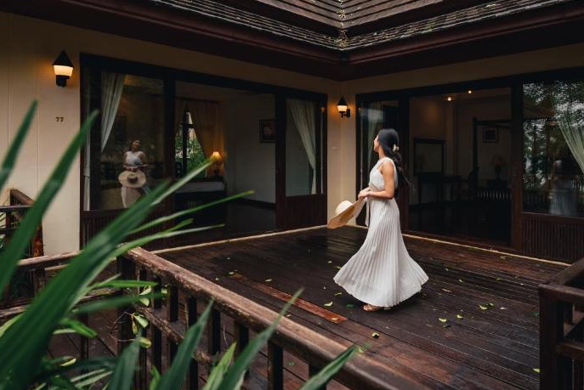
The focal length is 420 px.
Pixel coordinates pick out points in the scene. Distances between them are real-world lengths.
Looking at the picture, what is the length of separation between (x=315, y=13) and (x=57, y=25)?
395 cm

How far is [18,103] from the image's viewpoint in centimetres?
504

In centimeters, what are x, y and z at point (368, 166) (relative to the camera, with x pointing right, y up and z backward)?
(146, 53, -775)

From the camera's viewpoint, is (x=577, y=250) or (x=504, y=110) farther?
(x=504, y=110)

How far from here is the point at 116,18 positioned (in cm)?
481

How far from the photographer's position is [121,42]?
224 inches

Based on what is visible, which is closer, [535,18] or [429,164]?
[535,18]

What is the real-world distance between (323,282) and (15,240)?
393 cm

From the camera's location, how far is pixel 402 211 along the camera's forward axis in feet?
23.4

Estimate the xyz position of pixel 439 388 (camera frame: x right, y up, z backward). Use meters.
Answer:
(0.85, -1.11, -2.36)

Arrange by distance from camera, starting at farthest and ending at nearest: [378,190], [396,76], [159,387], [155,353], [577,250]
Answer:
[396,76]
[577,250]
[378,190]
[155,353]
[159,387]

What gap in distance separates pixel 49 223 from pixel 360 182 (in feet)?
16.2

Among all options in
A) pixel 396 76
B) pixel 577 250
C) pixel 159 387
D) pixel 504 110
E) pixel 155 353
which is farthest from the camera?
pixel 504 110

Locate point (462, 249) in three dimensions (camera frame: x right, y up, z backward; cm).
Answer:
(250, -79, -593)

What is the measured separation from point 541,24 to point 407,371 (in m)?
4.04

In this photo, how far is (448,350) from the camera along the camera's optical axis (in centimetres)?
282

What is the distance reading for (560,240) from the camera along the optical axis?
5.17 m

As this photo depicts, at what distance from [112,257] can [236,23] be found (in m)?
5.10

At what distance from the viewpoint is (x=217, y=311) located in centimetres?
167

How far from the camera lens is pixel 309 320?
134 inches

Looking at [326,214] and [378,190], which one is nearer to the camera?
[378,190]

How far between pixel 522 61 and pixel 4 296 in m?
6.21

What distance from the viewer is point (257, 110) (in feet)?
36.3
